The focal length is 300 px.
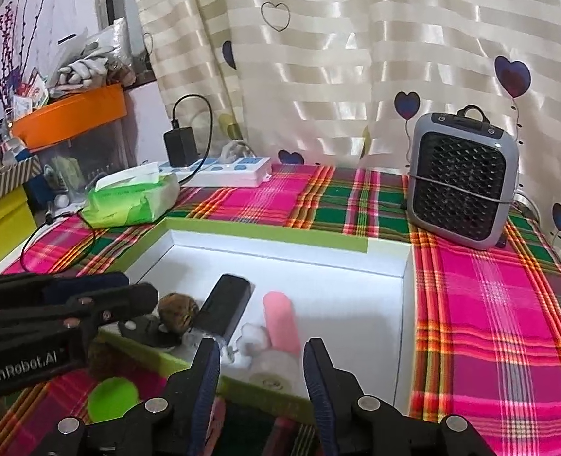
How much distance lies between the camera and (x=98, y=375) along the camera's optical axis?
15.8 cm

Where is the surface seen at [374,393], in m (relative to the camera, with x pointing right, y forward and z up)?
(0.059, 0.155, -0.097)

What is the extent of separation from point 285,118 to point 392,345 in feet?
1.322

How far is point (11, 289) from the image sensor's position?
117 mm

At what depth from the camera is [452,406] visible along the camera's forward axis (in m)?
0.138

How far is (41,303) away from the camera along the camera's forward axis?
132 mm

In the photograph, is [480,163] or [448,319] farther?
[480,163]

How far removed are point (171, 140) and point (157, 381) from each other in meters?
0.411

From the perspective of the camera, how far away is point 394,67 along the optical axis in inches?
14.36

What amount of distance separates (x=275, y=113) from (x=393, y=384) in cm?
43.8

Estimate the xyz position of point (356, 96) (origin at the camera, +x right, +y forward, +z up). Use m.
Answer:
(0.120, 0.429, 0.210)

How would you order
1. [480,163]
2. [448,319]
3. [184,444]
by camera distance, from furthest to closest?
[480,163] → [448,319] → [184,444]

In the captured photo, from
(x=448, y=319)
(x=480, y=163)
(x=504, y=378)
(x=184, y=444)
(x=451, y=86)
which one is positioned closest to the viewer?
(x=184, y=444)

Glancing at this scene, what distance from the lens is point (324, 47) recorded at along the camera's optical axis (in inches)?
15.95

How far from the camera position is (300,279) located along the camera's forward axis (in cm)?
25.2

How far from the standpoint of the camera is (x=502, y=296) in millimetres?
216

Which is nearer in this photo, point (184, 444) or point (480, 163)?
point (184, 444)

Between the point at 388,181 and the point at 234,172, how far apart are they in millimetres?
241

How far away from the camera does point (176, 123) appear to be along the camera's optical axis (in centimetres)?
48.1

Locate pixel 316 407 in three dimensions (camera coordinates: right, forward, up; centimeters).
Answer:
(1.3, 8.5, -5.8)

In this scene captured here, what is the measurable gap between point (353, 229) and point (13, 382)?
32.0cm

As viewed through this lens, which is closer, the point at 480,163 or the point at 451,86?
the point at 480,163

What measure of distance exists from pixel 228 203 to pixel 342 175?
0.193 meters
